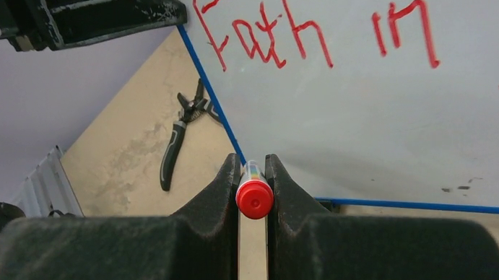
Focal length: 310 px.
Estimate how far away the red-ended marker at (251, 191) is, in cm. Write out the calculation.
Physical size ≈ 1.1 cm
Opposite edges: (236, 200), (267, 182)
Size in pixels = √((267 − 236)² + (200 − 182)²) = 36 px
Distance from the camera = focal length × physical size / size in pixels = 310 × 1.1 / 36 = 9.5 cm
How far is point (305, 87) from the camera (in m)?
0.21
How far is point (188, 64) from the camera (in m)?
0.53
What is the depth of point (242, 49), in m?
0.21
